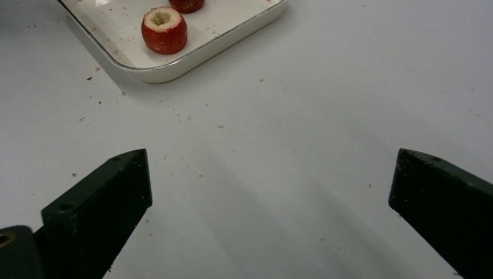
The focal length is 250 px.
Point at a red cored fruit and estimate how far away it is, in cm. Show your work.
Location: (163, 27)
Endpoints: (142, 30), (186, 30)
Size in pixels = 186 - 142 = 44 px
Real size ≈ 2.8 cm
Depth = focal length * real size / size in pixels = 250 * 2.8 / 44 = 15.9 cm
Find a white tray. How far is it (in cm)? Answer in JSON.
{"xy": [228, 20], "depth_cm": 19.5}
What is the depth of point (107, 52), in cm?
15.5
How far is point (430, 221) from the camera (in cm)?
7.3
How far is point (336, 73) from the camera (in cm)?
17.0
